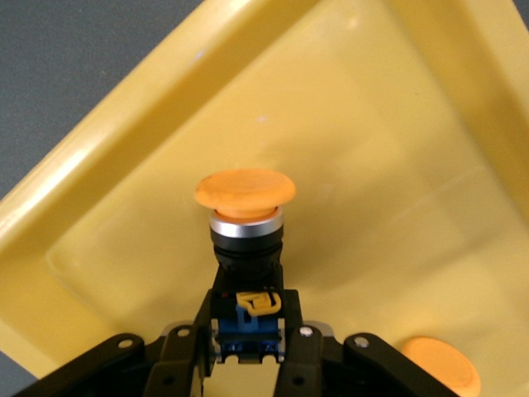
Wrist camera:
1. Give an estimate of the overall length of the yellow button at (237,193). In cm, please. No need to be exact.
It measures roughly 4 centimeters.
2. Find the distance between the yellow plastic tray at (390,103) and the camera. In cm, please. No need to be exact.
15 centimeters from the camera.
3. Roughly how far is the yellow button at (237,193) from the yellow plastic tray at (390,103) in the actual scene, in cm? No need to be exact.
9 centimeters
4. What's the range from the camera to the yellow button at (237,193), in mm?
Approximately 110 millimeters.
